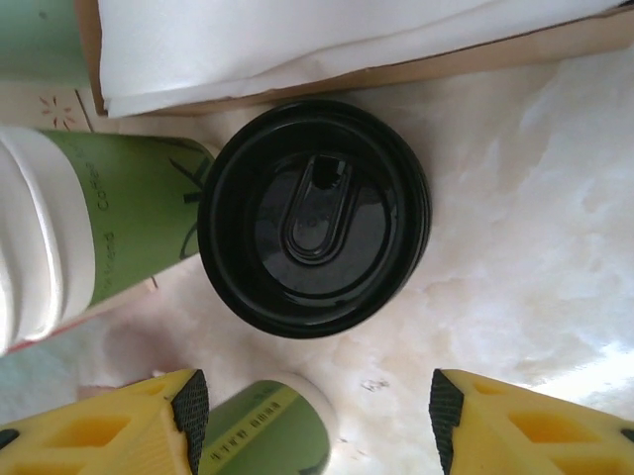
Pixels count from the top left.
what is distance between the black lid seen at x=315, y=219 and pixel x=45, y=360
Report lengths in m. 0.444 meters
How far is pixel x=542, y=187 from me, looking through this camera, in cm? 14.6 centimeters
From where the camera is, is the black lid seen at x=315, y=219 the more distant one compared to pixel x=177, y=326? No
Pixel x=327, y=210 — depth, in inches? 6.3 inches
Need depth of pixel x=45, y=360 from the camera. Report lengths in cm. 44.3 centimeters
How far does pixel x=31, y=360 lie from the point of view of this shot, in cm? 46.5 centimeters
